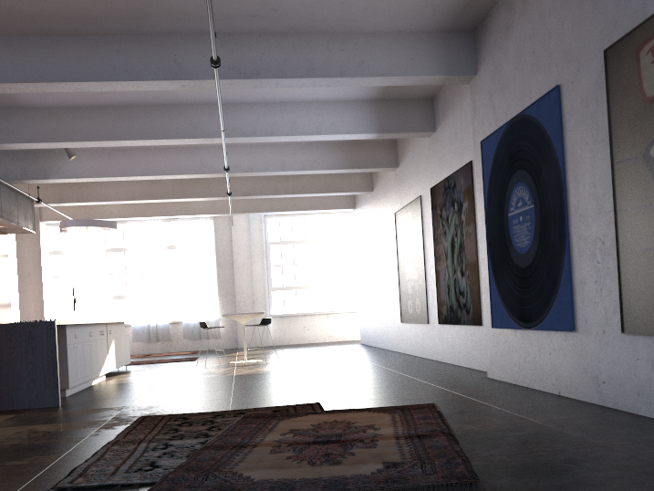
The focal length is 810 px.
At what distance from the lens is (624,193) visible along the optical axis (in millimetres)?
5794

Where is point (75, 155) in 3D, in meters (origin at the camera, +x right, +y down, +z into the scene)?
(-4.17, -1.48, 13.70)

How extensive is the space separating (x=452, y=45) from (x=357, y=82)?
1165 millimetres

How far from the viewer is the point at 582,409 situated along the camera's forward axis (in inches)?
242

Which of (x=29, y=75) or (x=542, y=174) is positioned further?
(x=29, y=75)

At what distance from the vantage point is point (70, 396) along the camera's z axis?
1025 centimetres

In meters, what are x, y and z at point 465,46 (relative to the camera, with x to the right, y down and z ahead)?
(1.58, -2.27, 9.32)

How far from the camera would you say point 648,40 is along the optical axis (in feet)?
17.7

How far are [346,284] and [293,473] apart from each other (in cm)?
1940

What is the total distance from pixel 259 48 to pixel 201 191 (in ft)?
28.7

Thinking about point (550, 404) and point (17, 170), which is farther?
point (17, 170)

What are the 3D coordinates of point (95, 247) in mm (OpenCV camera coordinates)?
(-6411, 78, 22706)

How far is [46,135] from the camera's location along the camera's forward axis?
11.6 m

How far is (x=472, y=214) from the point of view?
34.1 ft

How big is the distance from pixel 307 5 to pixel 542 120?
106 inches

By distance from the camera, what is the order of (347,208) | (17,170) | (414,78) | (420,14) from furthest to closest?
(347,208)
(17,170)
(414,78)
(420,14)

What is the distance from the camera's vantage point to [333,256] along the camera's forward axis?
77.6ft

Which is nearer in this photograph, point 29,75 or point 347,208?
point 29,75

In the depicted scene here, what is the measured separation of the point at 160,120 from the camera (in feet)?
38.6

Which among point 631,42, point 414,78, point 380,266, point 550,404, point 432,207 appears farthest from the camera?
point 380,266

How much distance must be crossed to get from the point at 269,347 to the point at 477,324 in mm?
12441

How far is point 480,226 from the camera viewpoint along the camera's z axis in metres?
9.36

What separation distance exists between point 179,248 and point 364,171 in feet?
30.5
